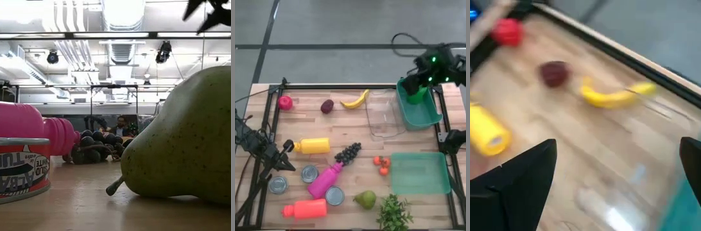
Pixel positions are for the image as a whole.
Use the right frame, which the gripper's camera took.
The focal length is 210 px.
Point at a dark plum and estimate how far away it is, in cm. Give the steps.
Location: (553, 72)
Opposite edges: (542, 78), (567, 68)
Size in the image = sqrt((567 - 542)^2 + (78 - 68)^2) = 27 px
Physical size ≈ 6.6 cm
Depth = focal length * physical size / size in the image = 210 * 6.6 / 27 = 51.3 cm
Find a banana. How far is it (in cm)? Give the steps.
Location: (614, 94)
Opposite edges: (579, 91), (650, 97)
Size in the image = sqrt((650 - 579)^2 + (97 - 91)^2) = 71 px
Physical size ≈ 16.3 cm
Depth = focal length * physical size / size in the image = 210 * 16.3 / 71 = 48.2 cm
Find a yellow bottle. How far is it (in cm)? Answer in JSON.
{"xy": [480, 128], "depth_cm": 48.9}
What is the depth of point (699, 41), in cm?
138.6
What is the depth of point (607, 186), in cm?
43.2
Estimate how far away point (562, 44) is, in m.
0.602
